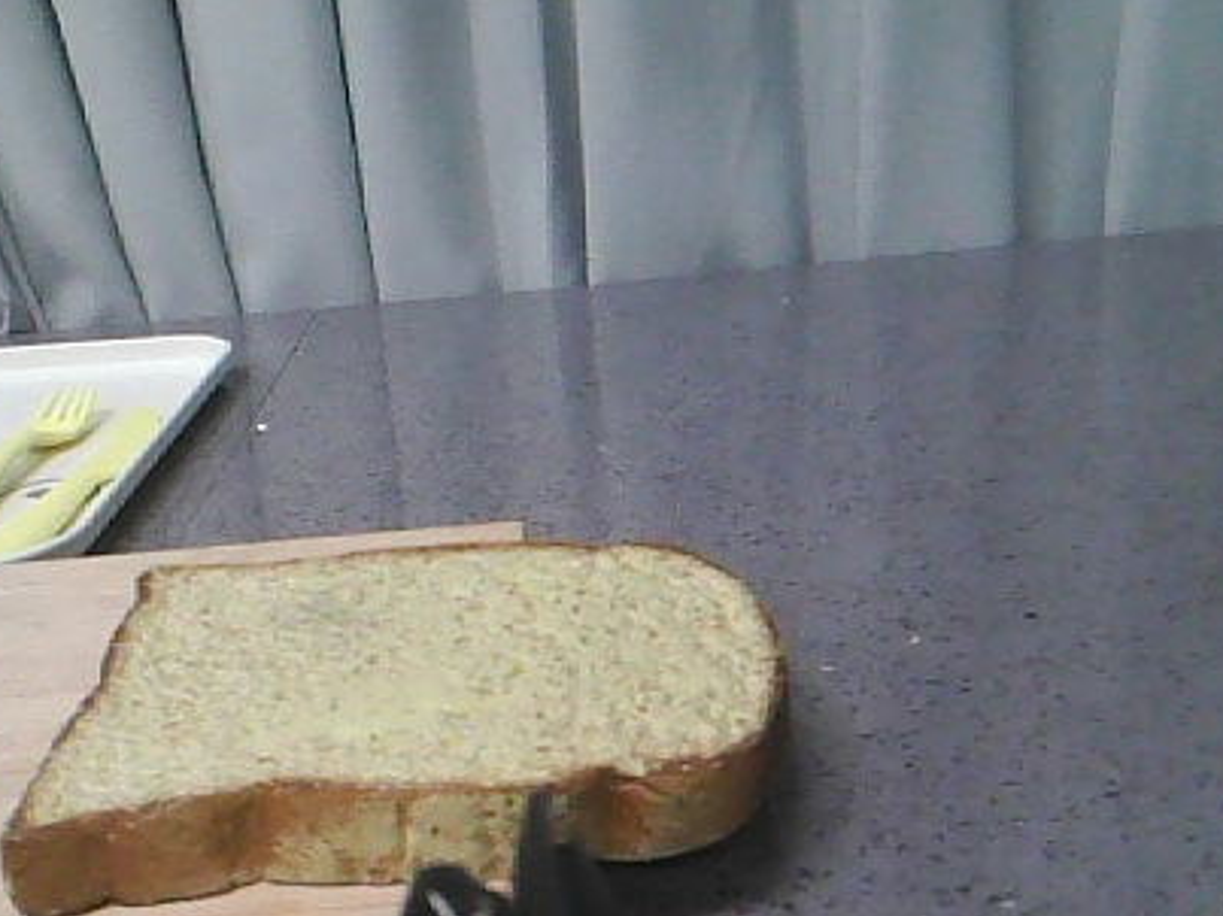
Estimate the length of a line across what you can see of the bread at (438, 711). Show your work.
Physical size ≈ 14.1 cm
Opposite edges: (51, 748), (783, 679)
Apparent size = √((783 − 51)² + (748 − 679)²) = 735 px
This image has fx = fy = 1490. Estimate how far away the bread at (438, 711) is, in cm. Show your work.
Distance = focal length × physical size / apparent size = 1490 × 14.1 / 735 = 28.6 cm
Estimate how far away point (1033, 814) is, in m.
0.29
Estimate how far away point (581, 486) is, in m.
0.49
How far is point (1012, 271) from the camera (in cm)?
70.0
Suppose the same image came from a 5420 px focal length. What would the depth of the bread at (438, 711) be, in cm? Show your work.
Distance = focal length × physical size / apparent size = 5420 × 14.1 / 735 = 104.0 cm
